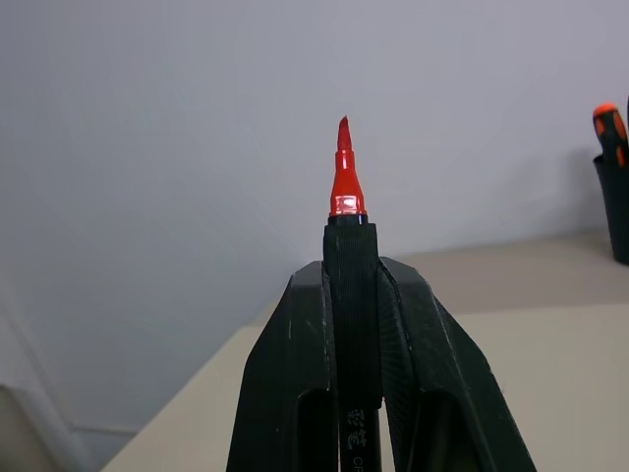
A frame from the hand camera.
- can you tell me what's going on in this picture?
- a black gripper is holding a pen with its red tip pointing up, over a light-coloured table near a plain wall.
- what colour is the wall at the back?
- pale grey
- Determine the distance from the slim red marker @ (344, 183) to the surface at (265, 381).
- 62 millimeters
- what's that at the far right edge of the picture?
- it's a dark holder with an orange and black handled tool sticking out of it.
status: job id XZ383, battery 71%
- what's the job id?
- XZ383
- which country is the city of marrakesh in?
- morocco
